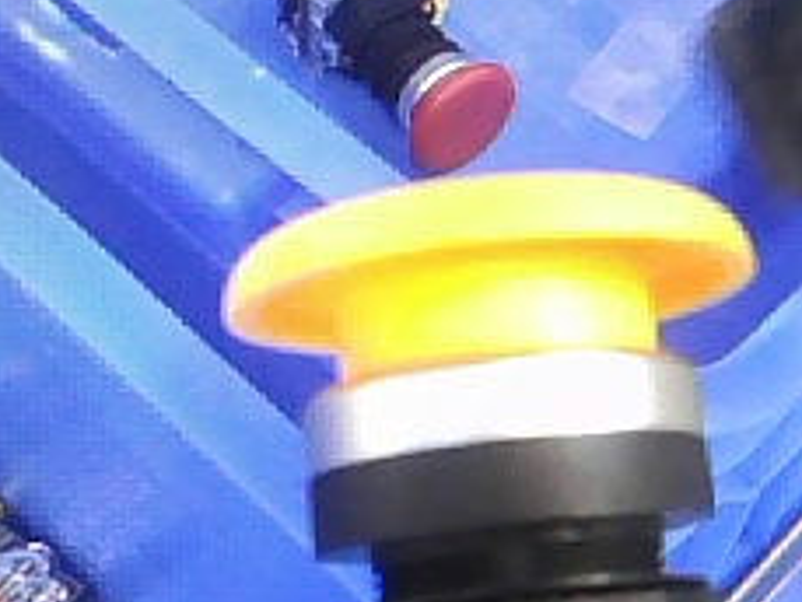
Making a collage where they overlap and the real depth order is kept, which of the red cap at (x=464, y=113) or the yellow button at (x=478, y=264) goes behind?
The red cap.
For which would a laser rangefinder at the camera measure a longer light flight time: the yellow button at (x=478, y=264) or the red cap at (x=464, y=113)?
The red cap.
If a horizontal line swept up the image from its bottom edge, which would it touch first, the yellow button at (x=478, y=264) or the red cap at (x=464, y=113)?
The yellow button.
